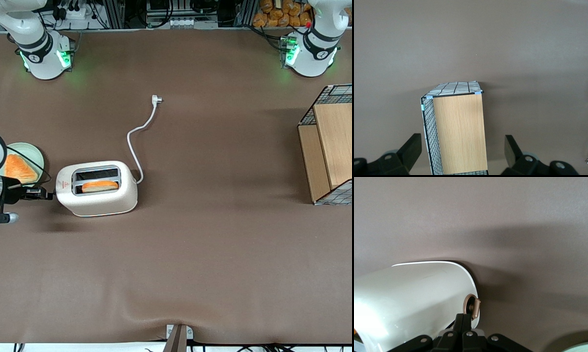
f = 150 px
### how far between the point at (451, 227) and the toaster button at (472, 306)
Use millimetres. No need to be exact. Number only.
136

### How far away does the toaster button at (472, 306) sit from the point where this was shot in millimetres? No need to be exact. Number only.
227

### Which one's further back, the point at (451, 227) or the point at (419, 245)?
point at (419, 245)

